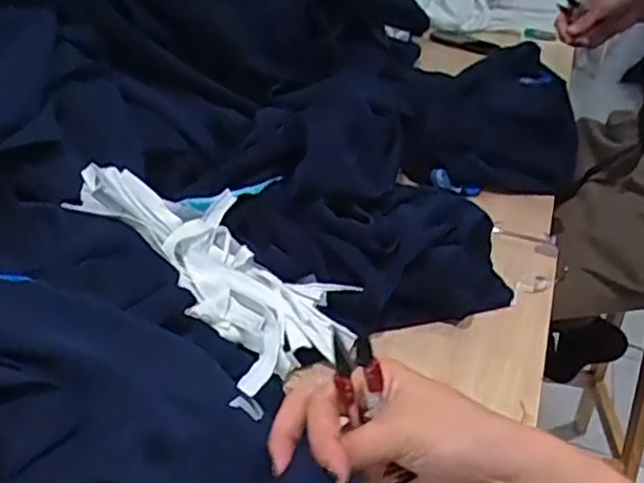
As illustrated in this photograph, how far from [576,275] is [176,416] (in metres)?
0.71

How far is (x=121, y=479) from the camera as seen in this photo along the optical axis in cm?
34.9

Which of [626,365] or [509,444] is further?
[626,365]

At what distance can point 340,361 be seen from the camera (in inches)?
13.58

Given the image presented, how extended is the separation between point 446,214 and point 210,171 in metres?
0.24

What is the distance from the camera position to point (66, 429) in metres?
0.35

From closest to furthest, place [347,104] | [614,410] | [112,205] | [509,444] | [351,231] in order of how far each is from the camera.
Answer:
[509,444]
[112,205]
[351,231]
[347,104]
[614,410]

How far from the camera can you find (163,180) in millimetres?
644

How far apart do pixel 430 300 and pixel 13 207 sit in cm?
37.5

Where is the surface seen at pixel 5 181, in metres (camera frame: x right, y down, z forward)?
(-0.242, -0.046, 0.523)

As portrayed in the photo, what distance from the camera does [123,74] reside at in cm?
64.5

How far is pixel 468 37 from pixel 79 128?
3.229ft

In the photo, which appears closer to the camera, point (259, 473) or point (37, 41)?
point (259, 473)

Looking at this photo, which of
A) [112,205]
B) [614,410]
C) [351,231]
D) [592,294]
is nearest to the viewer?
[112,205]

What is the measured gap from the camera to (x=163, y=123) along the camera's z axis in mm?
654

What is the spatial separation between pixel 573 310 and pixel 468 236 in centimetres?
41.7

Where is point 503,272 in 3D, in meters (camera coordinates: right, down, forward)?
(0.196, 0.033, 0.736)

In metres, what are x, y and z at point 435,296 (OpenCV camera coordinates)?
(0.109, 0.053, 0.656)

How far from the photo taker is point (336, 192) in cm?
67.7

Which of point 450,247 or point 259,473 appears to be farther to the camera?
point 450,247

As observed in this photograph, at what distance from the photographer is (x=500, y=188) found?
36.47 inches

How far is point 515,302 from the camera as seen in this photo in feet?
2.31

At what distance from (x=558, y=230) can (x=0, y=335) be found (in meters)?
0.82
